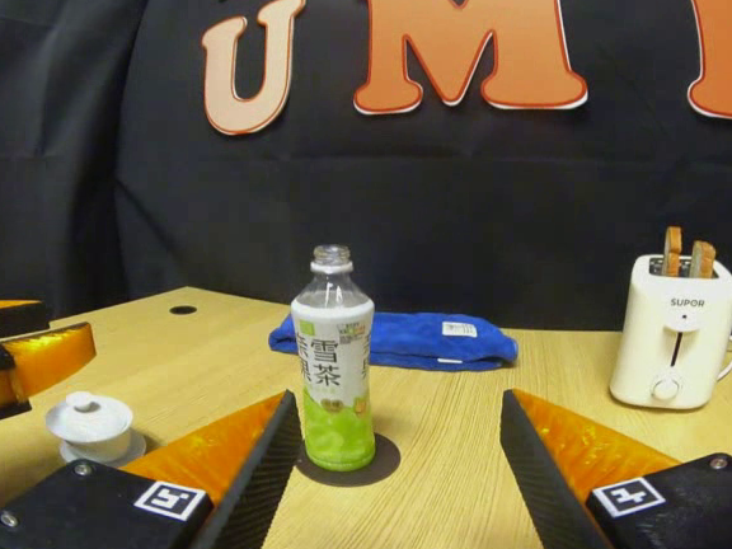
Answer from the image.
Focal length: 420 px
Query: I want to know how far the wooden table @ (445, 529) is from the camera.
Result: 22.7 cm.
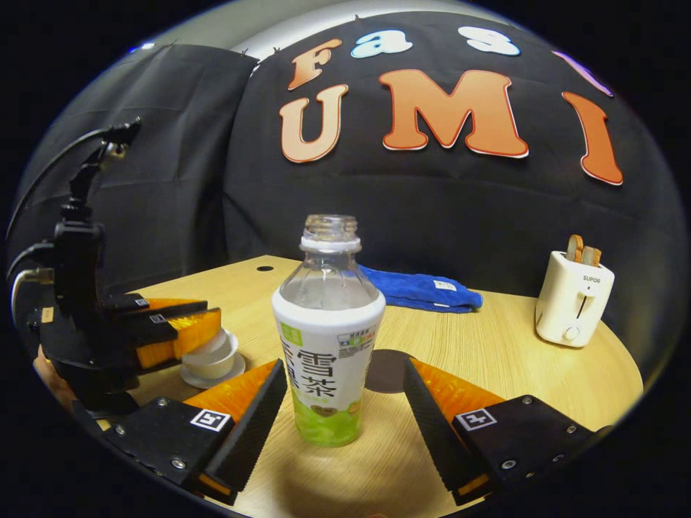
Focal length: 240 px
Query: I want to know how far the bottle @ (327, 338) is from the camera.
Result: 9.2 cm.
